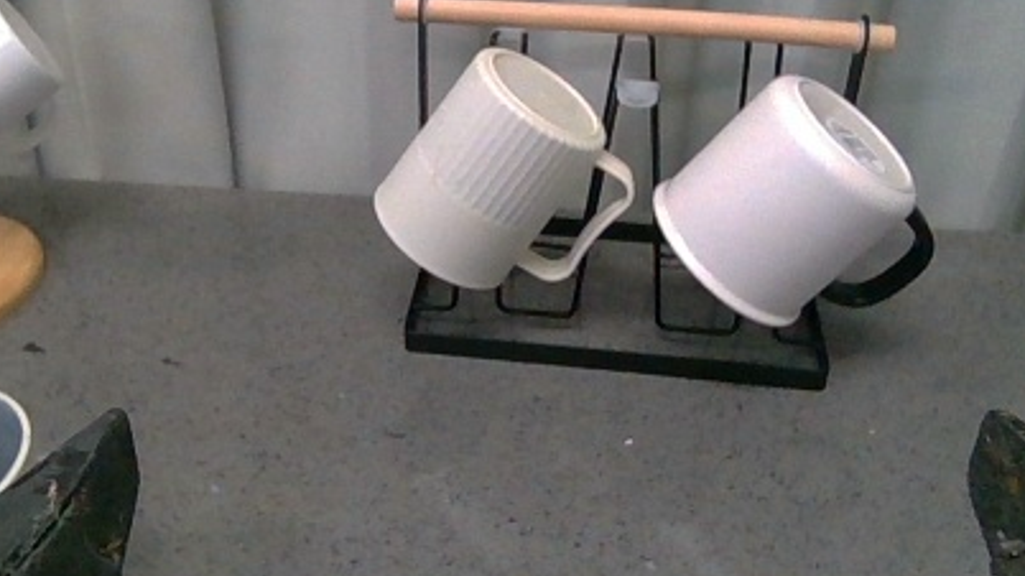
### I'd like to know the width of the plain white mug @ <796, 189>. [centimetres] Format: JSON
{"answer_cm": 10.9}

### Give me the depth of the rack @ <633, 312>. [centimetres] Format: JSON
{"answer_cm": 58.3}

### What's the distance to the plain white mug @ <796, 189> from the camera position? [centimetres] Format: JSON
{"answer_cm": 44.7}

